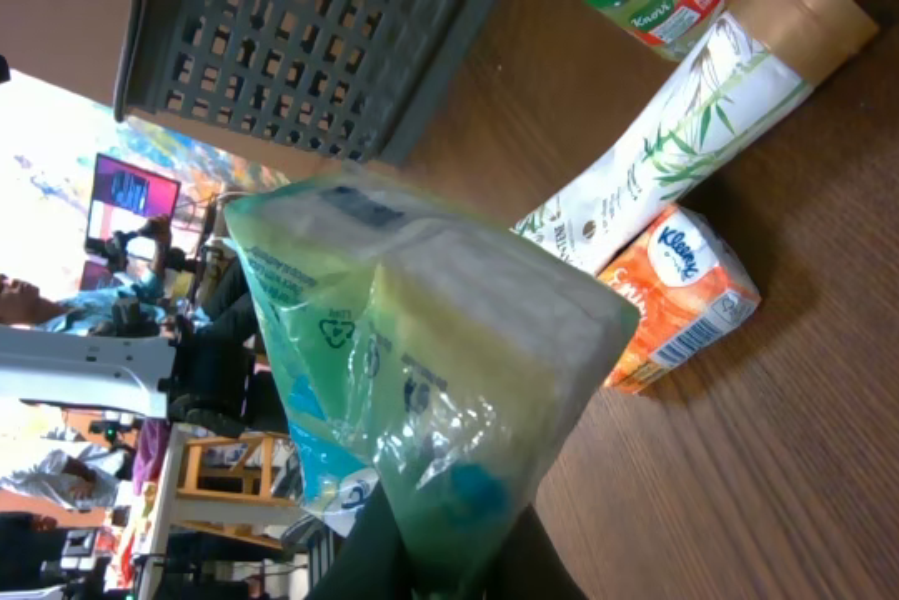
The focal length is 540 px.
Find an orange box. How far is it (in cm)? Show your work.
Location: (678, 274)
Edge pixels: (616, 259), (696, 350)
Apparent size = sqrt((696 - 616)^2 + (350 - 259)^2) = 121 px
Real size: about 5.5 cm
Distance = focal length * real size / apparent size = 540 * 5.5 / 121 = 24.5 cm
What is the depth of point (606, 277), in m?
0.260
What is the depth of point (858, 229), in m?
0.195
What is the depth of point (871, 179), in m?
0.196
